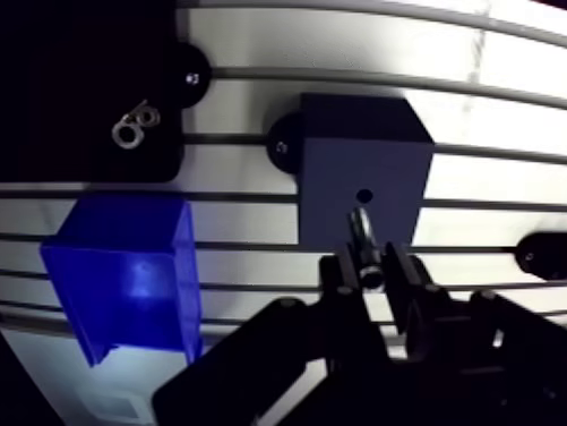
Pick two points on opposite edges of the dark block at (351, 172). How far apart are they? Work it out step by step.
Actual size ≈ 7.3 cm
Opposite edges: (303, 171), (427, 175)
Apparent size = √((427 - 303)² + (175 - 171)²) = 124 px
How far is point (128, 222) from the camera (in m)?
0.299
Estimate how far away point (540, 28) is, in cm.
25.2
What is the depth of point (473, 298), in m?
0.132
